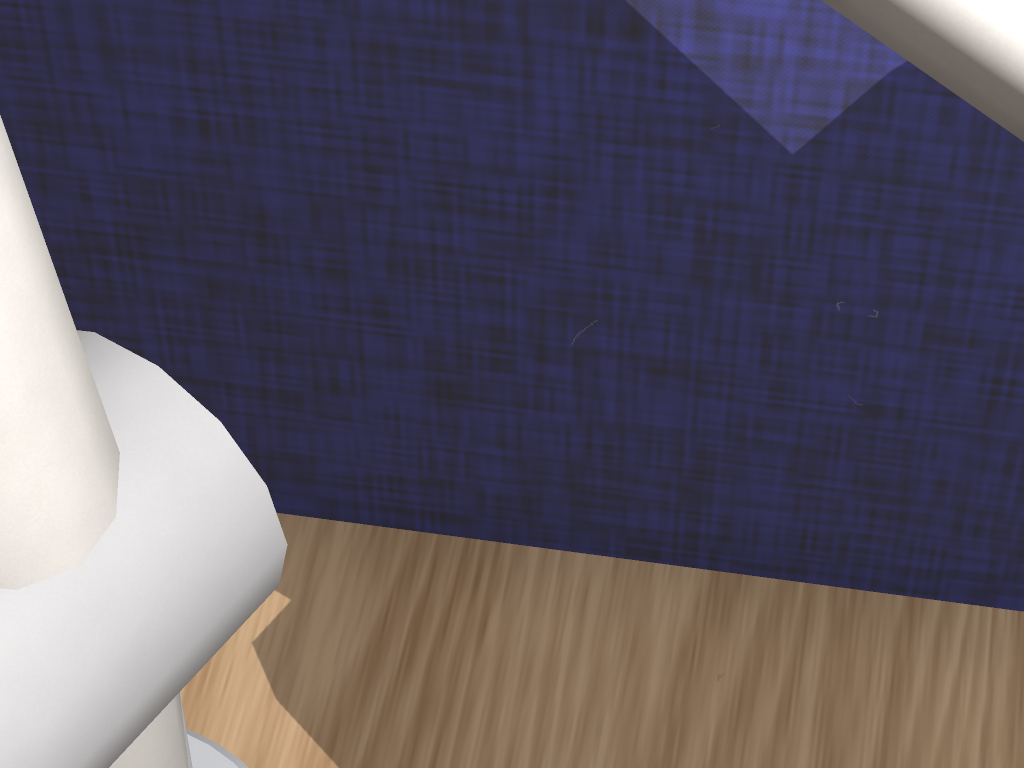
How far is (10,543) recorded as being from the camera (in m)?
0.689

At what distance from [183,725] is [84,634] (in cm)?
11.5

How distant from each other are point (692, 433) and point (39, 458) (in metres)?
0.318

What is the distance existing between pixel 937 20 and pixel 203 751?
55.1cm

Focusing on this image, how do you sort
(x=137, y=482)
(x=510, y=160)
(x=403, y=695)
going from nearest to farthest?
(x=137, y=482)
(x=510, y=160)
(x=403, y=695)

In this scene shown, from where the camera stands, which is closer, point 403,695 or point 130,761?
point 130,761

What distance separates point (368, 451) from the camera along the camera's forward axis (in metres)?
0.979

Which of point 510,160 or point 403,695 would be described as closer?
point 510,160

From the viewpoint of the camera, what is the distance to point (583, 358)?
0.921m

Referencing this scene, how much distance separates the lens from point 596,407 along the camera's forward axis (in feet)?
3.082

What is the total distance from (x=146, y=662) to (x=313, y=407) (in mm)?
251

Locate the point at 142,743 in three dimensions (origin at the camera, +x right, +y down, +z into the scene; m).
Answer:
(-0.106, 0.104, 0.768)

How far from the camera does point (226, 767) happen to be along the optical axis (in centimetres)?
89.7

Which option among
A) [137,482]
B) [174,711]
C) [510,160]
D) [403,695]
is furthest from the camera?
[403,695]

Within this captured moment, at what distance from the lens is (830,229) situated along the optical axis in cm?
85.6

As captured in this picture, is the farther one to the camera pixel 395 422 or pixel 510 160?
pixel 395 422

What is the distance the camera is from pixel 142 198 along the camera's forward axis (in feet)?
2.951

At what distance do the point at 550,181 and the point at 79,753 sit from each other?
25.6cm

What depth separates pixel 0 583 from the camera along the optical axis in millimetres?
696

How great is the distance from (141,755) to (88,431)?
0.119 metres

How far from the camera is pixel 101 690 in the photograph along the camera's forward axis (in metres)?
0.713

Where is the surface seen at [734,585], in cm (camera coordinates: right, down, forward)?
(8.3, 7.5, 99.2)

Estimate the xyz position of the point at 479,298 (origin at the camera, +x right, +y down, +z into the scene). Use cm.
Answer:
(-1.1, -2.9, 90.8)
